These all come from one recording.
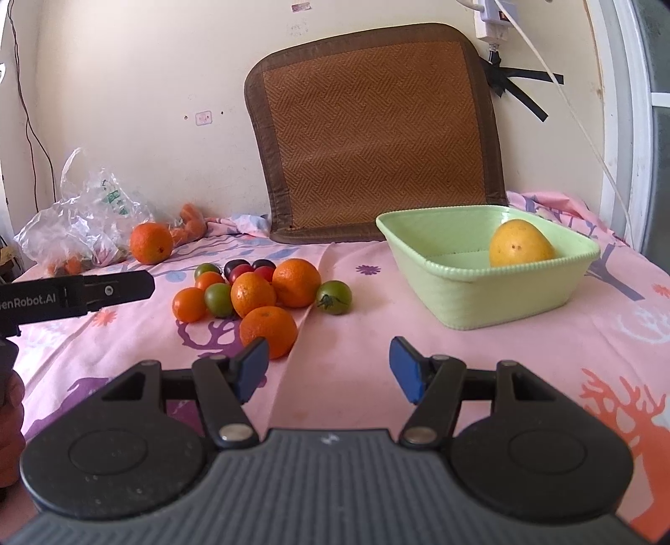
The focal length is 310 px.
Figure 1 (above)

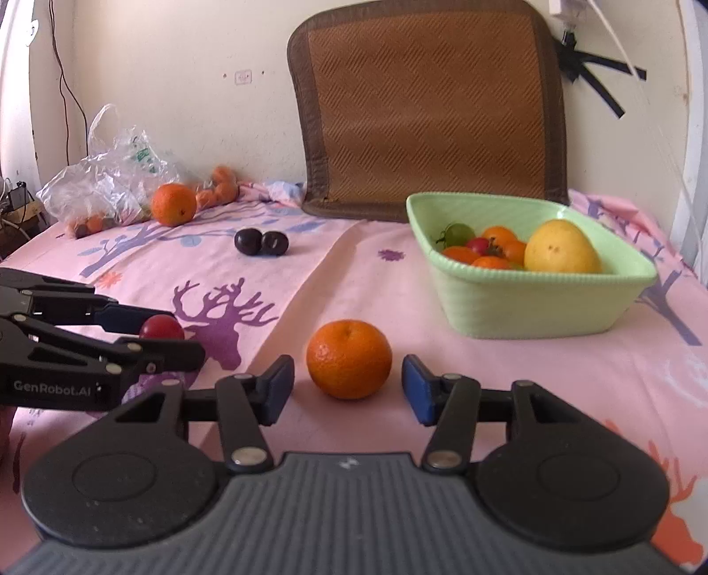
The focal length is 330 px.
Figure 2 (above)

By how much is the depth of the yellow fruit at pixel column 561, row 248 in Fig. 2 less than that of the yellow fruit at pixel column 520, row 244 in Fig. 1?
3.1cm.
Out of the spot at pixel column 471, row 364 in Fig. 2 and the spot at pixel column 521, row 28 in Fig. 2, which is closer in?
The spot at pixel column 471, row 364 in Fig. 2.
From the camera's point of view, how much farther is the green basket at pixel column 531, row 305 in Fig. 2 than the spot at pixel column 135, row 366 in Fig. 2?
Roughly 3.5cm.
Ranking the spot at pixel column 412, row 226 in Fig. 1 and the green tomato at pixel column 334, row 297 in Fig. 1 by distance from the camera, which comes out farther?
The spot at pixel column 412, row 226 in Fig. 1.
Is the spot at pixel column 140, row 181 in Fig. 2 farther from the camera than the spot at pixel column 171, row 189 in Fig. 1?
No.
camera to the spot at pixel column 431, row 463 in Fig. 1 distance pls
Roughly 4.5cm.
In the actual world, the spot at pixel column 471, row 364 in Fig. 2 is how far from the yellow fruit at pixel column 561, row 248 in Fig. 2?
Roughly 9.3cm.
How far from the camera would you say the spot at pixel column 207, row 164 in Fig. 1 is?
Roughly 52.0cm.
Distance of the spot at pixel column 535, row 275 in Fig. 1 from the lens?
Roughly 17.8cm.
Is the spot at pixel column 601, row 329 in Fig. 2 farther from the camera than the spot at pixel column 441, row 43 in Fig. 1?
No.
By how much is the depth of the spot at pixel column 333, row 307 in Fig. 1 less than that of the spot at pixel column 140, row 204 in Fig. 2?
21.4cm.
